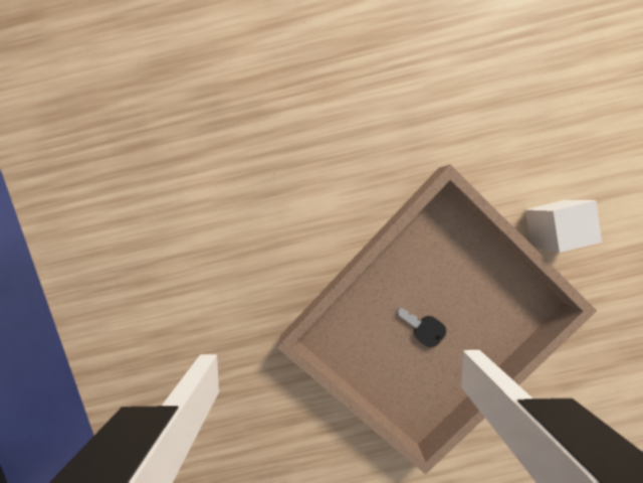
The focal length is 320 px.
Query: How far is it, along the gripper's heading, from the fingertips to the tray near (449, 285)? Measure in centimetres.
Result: 11.7 cm along the approach axis.
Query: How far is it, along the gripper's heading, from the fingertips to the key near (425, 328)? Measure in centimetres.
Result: 11.3 cm along the approach axis.
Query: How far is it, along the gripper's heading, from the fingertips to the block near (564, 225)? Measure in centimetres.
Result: 9.0 cm along the approach axis.
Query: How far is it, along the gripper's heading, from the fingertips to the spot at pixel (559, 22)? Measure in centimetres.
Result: 11.9 cm along the approach axis.
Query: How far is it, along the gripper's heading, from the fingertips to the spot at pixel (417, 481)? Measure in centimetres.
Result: 12.0 cm along the approach axis.
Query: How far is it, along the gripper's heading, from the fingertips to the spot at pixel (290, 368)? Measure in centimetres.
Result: 12.0 cm along the approach axis.
